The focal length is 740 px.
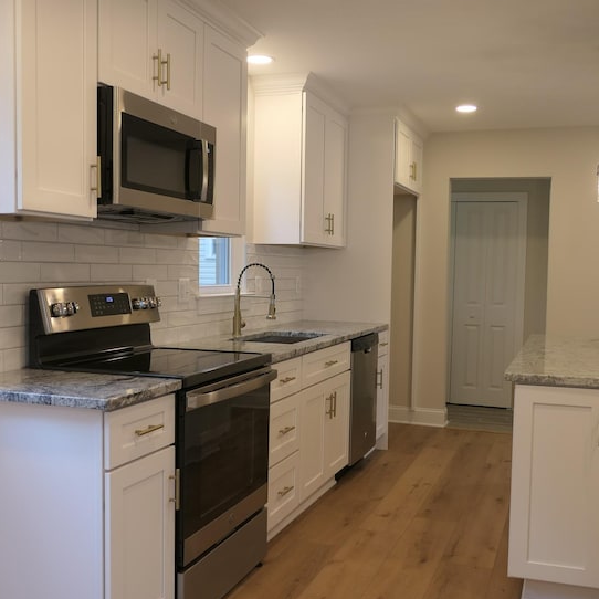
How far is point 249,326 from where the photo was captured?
4338mm

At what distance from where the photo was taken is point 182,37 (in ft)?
9.70

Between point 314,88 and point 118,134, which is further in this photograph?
point 314,88

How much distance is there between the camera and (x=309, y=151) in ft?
14.5

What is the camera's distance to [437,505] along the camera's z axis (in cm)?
394

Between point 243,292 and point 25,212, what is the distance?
220 centimetres

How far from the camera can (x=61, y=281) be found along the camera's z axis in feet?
9.10

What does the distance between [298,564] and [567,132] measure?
395 centimetres

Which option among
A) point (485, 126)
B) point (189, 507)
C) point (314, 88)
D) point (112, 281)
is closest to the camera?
point (189, 507)

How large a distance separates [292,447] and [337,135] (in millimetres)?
2305

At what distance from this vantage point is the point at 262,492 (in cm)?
300

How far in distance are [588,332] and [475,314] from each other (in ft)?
4.40

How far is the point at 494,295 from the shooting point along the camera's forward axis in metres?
6.67

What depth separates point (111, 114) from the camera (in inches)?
97.8

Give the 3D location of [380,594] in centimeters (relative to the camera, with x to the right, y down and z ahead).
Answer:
(32, 115, 285)

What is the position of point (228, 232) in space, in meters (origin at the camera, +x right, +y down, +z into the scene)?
(-0.32, -0.30, 3.37)

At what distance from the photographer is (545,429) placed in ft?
8.74

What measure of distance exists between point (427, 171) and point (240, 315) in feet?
8.37

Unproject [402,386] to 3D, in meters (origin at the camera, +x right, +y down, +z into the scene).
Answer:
(0.83, 0.70, 5.93)

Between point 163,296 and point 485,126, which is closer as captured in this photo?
point 163,296

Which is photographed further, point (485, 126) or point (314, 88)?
point (485, 126)

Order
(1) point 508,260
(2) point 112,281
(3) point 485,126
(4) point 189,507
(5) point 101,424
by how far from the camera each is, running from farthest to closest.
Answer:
(1) point 508,260 → (3) point 485,126 → (2) point 112,281 → (4) point 189,507 → (5) point 101,424

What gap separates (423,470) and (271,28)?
2763 mm
